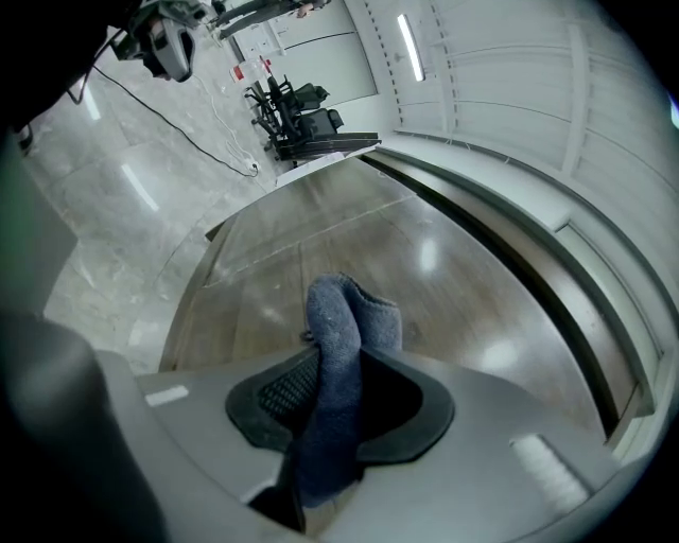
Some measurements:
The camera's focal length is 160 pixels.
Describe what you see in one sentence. My gripper is holding a fuzzy blue-grey fabric item, possibly a sock, over a shiny brown wood-grain surface in a room with a pale tiled floor.
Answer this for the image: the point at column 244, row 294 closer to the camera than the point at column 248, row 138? yes
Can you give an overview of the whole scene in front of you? A soft blue-grey fabric item, which looks like a sock, is between the dark jaws of my gripper, above a glossy brown wood-grain tabletop. Beyond the table are black office chairs, and cables run across a shiny grey tiled floor. White walls and bright strip lights surround the area, and some other equipment is visible at the top left.
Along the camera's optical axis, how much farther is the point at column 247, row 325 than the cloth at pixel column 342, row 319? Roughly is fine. My estimate is 6 cm.
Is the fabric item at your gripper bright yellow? No, it's blue-grey.
